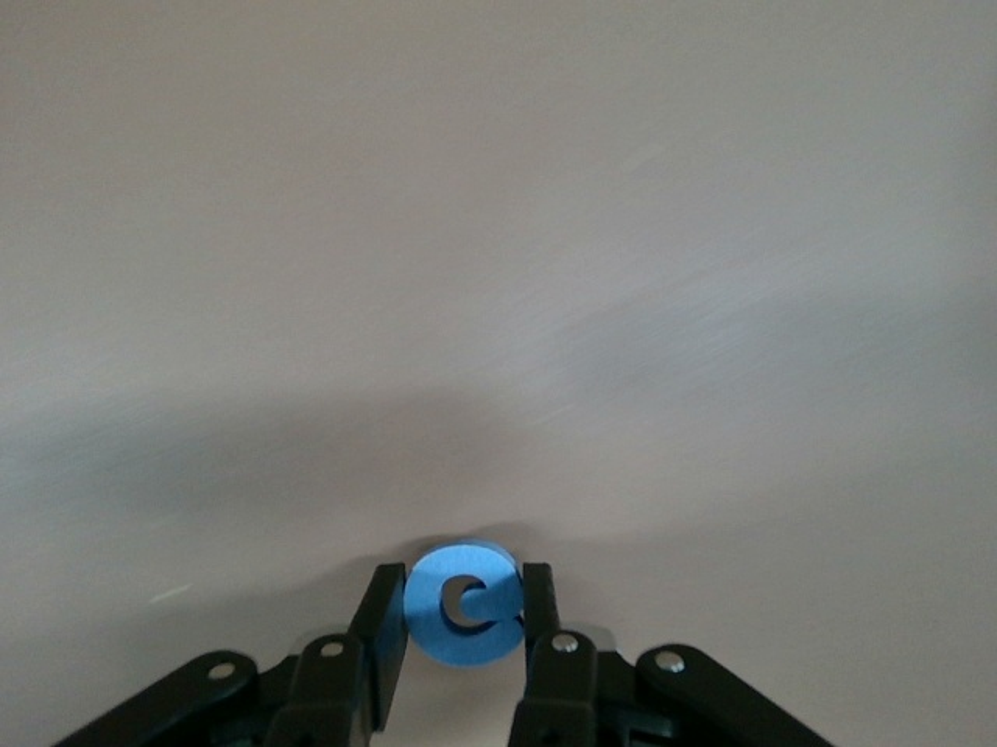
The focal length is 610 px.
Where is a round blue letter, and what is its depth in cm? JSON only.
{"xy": [463, 604], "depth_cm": 16.3}
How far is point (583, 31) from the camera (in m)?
0.181
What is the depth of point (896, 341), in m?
0.183
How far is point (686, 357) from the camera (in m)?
0.179
